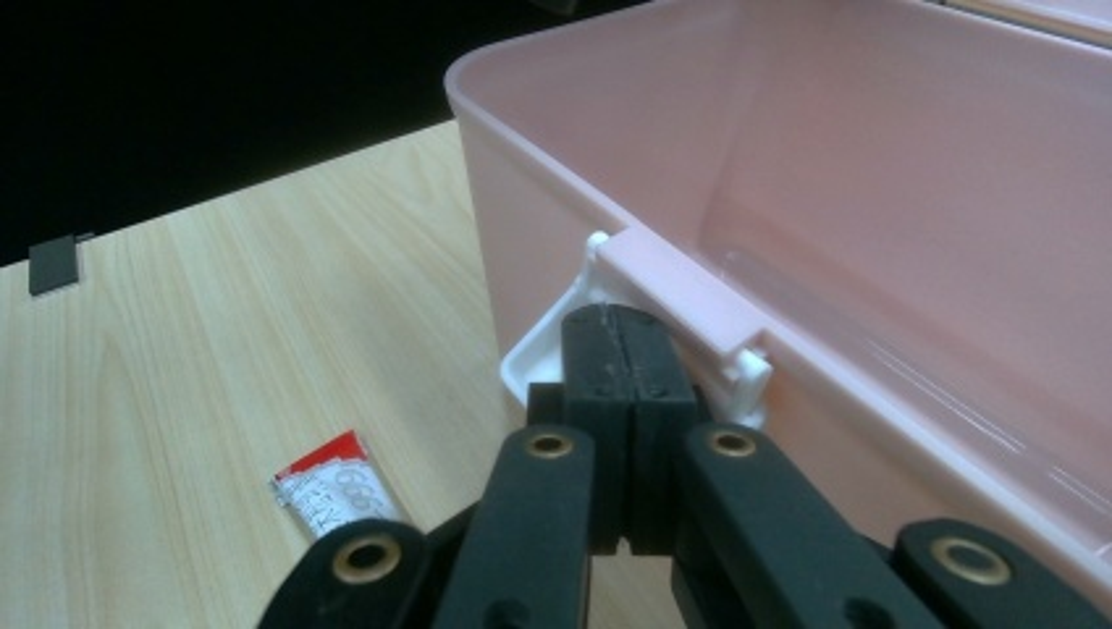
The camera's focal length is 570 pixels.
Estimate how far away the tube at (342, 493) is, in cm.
18.8
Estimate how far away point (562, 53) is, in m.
0.18
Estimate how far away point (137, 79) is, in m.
0.34
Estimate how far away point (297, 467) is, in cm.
20.5
